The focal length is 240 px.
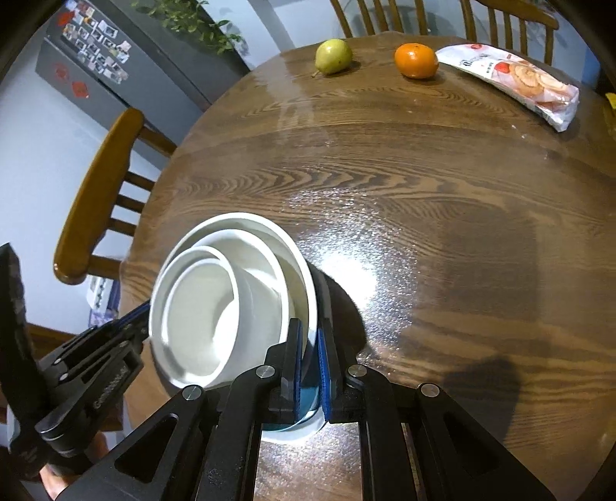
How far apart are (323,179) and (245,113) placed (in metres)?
0.227

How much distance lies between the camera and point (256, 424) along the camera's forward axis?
2.23 inches

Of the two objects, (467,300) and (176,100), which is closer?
(467,300)

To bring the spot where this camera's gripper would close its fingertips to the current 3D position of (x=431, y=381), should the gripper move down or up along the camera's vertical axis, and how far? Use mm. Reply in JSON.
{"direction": "down", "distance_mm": 45}

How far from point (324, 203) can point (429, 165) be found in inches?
4.14

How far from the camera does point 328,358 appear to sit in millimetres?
87

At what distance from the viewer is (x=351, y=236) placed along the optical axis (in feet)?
0.621

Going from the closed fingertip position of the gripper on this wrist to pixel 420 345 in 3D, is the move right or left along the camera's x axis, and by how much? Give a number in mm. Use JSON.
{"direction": "right", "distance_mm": 79}

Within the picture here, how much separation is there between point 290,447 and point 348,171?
249 mm

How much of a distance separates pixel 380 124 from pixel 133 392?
1.542 ft

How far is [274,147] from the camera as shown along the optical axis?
0.854 ft

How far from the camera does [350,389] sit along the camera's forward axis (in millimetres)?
74

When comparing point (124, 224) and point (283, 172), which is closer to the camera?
point (283, 172)

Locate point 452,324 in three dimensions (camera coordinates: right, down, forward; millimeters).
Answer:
(103, 42, 140)

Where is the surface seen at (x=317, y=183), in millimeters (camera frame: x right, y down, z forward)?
(11, -77, 219)

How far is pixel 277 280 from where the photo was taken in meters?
0.124

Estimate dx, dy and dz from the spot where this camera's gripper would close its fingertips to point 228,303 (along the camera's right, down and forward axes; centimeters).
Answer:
(-5.7, -0.8, 3.6)

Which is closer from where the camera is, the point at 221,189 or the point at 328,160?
the point at 328,160

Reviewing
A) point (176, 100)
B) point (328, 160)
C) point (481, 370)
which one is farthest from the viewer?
point (176, 100)

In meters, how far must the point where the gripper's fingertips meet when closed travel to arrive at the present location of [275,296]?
0.026

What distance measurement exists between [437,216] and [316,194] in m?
0.110

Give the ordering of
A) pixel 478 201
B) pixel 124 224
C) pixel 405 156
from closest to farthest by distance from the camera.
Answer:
pixel 478 201, pixel 405 156, pixel 124 224

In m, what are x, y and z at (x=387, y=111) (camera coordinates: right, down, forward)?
(0.092, -0.172, 0.217)

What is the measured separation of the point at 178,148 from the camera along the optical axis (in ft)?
1.243

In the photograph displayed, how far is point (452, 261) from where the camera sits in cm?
15.3

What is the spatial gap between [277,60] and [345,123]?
1.085 ft

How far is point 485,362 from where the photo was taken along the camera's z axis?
0.398ft
